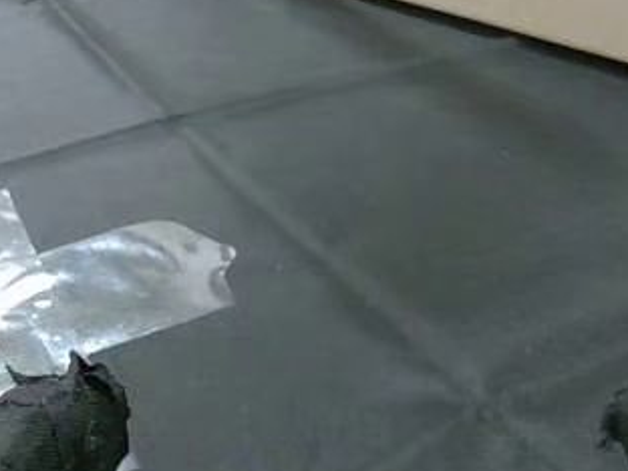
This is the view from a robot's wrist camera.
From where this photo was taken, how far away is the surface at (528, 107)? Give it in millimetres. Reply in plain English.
I'd say 342 mm.

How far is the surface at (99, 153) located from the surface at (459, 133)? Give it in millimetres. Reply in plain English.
Around 138 mm, point to point.

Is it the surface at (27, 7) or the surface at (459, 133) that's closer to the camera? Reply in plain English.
That's the surface at (459, 133).

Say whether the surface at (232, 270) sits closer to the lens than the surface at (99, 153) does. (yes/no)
Yes

